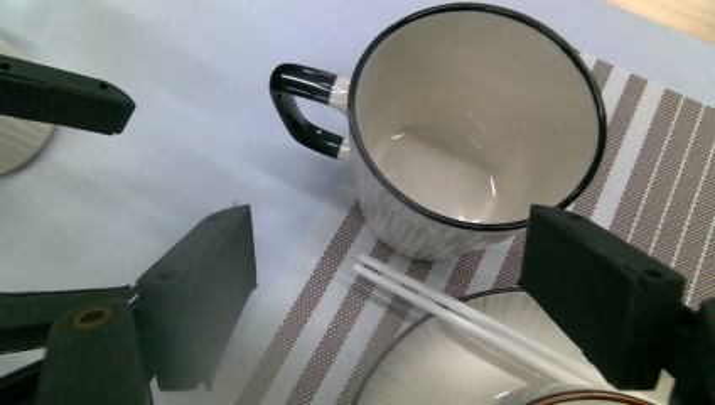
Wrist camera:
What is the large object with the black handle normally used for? Holding drinks
Please tell me whether the spot at pixel column 523, row 90 or the spot at pixel column 64, row 34 is farther from the camera. The spot at pixel column 64, row 34.
Say which is nearer to the lens: the spot near column 471, row 127 or the spot at pixel column 41, row 334. The spot at pixel column 41, row 334.
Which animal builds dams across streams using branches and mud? A beaver
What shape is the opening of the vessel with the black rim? Its opening is round.
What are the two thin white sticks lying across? They are lying across a pale plate.
